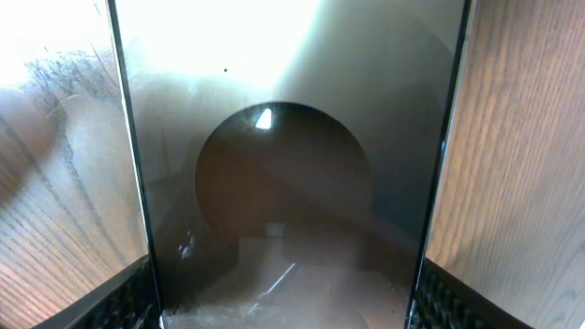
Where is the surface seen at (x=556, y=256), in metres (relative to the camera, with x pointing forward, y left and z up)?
(0.424, -0.372, -0.130)

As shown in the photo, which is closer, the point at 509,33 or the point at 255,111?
the point at 255,111

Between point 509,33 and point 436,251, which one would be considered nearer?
point 509,33

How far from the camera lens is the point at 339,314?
0.289ft

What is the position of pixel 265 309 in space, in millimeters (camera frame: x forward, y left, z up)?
(86, 8, -41)

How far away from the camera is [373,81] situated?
0.068 metres

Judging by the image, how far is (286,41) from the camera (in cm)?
6.6

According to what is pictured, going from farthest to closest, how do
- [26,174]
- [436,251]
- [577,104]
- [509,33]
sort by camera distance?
1. [436,251]
2. [577,104]
3. [509,33]
4. [26,174]

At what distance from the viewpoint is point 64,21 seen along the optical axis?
15.3 cm

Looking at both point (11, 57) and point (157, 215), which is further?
point (11, 57)

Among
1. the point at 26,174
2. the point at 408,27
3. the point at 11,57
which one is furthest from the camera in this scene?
the point at 26,174

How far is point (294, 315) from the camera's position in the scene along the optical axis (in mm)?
87

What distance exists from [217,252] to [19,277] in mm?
249

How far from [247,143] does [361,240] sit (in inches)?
1.54

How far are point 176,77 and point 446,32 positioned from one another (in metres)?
0.060

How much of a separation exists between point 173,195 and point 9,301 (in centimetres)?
27.3

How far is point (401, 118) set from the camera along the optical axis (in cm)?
7.1

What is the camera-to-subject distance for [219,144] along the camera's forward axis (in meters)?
0.072

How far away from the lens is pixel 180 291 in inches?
3.24

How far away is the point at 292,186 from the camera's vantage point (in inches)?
2.96

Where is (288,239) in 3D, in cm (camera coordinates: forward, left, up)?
(7.9, 0.1, -1.9)

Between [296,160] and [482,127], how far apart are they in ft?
0.815

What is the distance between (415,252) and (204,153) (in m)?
0.063
